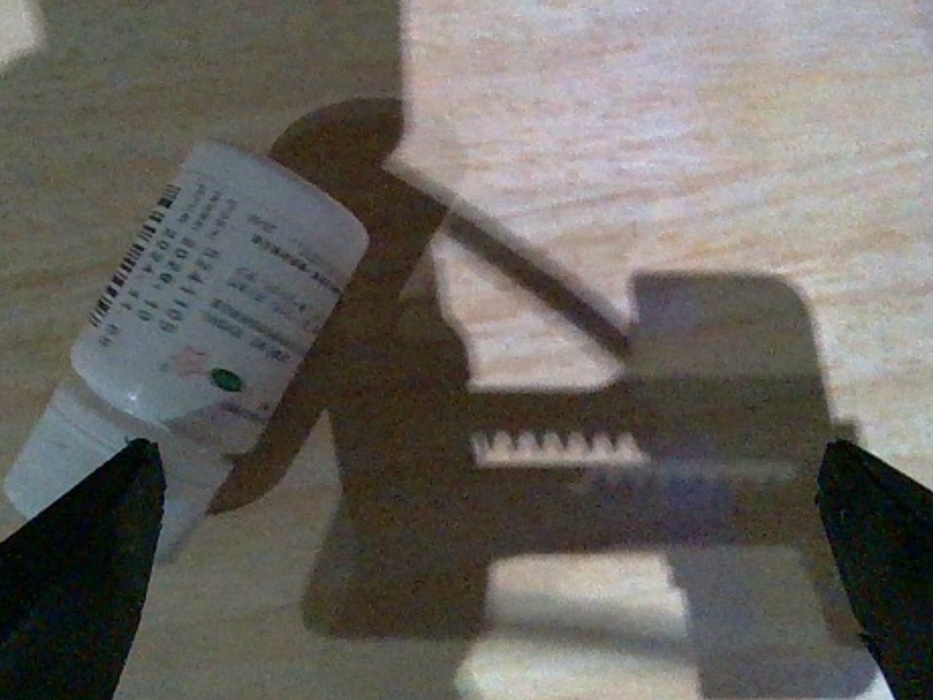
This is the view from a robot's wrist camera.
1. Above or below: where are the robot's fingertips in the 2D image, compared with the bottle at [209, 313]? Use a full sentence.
In the 2D image, the robot's fingertips are below the bottle at [209, 313].
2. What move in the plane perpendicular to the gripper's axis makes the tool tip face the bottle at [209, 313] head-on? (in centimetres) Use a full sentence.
The sideways and vertical offset from the gripper's axis to the bottle at [209, 313] is 3.5 cm left and 1.5 cm up.
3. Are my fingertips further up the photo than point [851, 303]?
No.
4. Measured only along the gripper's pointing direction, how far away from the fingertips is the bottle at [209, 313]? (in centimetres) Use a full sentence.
The forward offset of the bottle at [209, 313] from the gripper's fingertips along the gripper's axis is 1.3 cm.
